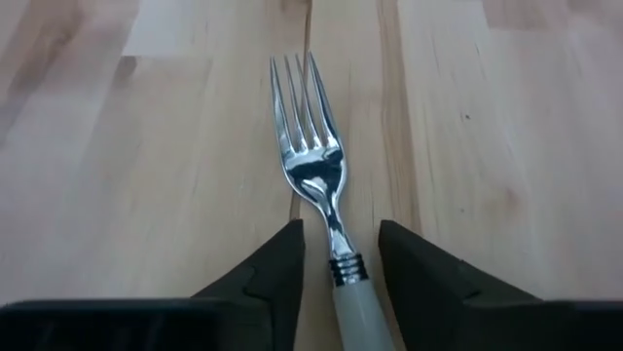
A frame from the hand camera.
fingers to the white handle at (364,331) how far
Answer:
4.1 centimetres
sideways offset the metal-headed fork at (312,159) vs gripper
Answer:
left by 1.0 centimetres
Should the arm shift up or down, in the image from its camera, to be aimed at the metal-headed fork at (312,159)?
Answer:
up
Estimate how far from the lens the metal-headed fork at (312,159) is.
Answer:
8.9 centimetres
